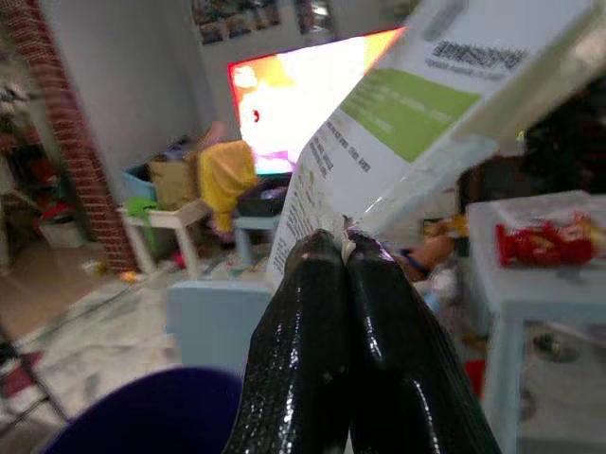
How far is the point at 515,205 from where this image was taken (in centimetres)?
105.6

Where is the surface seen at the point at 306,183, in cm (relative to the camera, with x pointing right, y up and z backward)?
(0.1, 1.4, -14.8)

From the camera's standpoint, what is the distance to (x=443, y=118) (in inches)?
3.84

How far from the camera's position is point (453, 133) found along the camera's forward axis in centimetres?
9.3

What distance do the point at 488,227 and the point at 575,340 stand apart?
50.4 centimetres

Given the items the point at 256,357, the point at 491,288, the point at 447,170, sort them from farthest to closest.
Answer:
the point at 491,288
the point at 447,170
the point at 256,357

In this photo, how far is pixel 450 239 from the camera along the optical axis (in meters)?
1.15

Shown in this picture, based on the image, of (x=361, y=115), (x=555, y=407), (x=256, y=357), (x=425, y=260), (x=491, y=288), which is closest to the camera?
(x=256, y=357)

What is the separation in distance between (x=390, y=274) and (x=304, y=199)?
7.7 centimetres

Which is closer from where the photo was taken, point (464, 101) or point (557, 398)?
point (464, 101)

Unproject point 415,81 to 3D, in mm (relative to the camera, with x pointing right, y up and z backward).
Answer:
(35, 43, -119)

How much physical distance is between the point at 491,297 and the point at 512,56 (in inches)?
30.83

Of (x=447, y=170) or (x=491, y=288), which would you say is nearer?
(x=447, y=170)

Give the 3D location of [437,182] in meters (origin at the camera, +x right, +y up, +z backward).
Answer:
(0.033, 0.010, -0.093)

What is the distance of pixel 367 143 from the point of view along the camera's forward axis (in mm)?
128

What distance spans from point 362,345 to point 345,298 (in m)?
0.01

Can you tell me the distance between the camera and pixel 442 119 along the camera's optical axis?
0.321 ft

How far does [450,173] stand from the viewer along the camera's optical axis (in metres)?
0.09

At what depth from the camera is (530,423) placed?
92.5 cm

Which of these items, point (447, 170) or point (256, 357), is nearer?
point (256, 357)

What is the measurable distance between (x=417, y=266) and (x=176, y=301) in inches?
30.17

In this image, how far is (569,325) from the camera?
1.19 m

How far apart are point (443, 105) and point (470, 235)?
993mm
